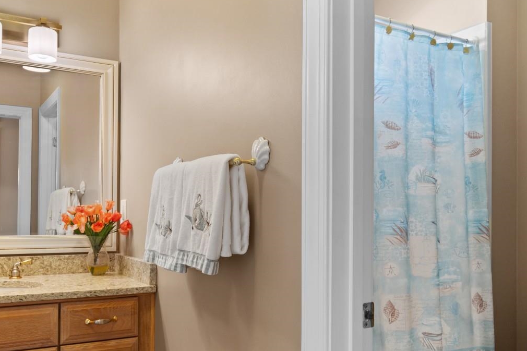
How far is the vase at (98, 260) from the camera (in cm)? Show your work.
Edges: (102, 246), (102, 275)
Actual span ≈ 13.7 cm
Span in the image = 275 − 246 = 29 px
Focal length ≈ 490 px
Depth = focal length × actual span / span in the image = 490 × 13.7 / 29 = 231.5 cm
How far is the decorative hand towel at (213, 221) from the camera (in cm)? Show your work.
Edges: (214, 155), (213, 274)
Actual span ≈ 32.9 cm
Span in the image = √((214 − 213)² + (274 − 155)²) = 119 px
Depth = focal length × actual span / span in the image = 490 × 32.9 / 119 = 135.5 cm
